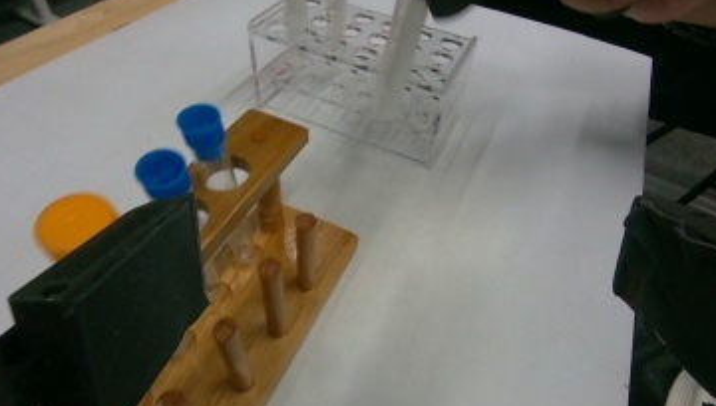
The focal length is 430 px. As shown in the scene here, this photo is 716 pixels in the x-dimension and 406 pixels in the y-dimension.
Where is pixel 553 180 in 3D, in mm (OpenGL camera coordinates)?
(152, 18, -329)

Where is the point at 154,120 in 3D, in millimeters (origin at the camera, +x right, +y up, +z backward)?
(-162, 66, -345)

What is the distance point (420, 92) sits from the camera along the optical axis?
0.931 feet

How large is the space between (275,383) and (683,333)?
18.1 cm

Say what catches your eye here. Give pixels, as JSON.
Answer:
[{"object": "clear rack", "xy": [364, 76]}]

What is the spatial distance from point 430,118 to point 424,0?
3.94 inches

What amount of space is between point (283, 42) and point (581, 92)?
29.1cm

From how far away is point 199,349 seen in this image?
0.698 feet

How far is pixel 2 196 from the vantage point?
0.286 meters

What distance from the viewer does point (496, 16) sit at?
0.507 m

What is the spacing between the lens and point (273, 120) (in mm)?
222

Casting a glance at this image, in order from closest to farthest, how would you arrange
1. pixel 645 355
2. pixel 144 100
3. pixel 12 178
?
pixel 645 355 → pixel 12 178 → pixel 144 100

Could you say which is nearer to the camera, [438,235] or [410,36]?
[410,36]

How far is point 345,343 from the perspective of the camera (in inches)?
9.27

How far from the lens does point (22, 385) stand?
0.056m

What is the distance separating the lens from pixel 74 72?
0.379 meters

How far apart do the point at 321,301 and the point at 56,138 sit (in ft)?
0.804

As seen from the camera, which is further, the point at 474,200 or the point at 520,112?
the point at 520,112
